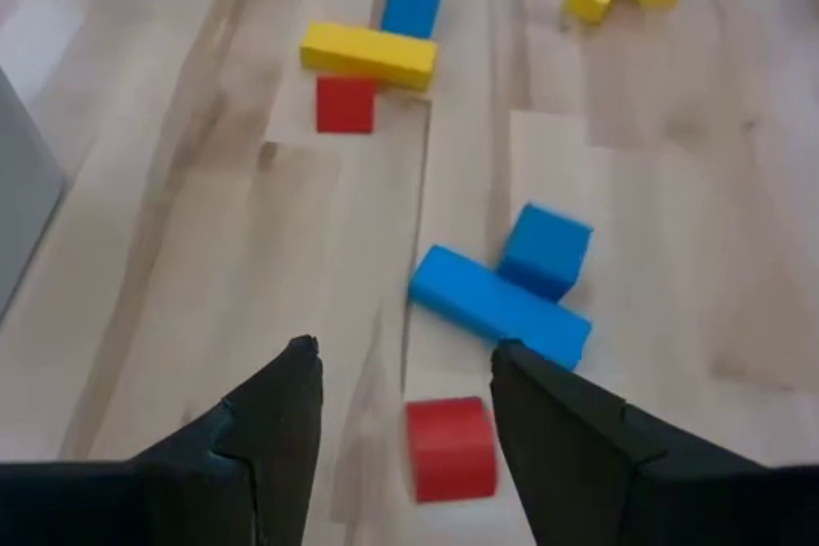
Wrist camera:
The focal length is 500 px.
If someone wrongly assumed the yellow block at (352,50) and the red block at (449,424) were equally far from the camera, would they overestimate or underestimate how big the red block at (449,424) is compared with the yellow block at (352,50)?
Overestimate
Sliding a ruler held flat across the picture from its bottom edge upward, which of the yellow block at (352,50) or the red block at (449,424) does the ruler reach first?
The red block
Moving straight at a fixed speed, which of the yellow block at (352,50) or the red block at (449,424) would take the camera fewer seconds to touch?
The red block
If the photo were a map with north at the top, would the red block at (449,424) be north of the yellow block at (352,50)?
No
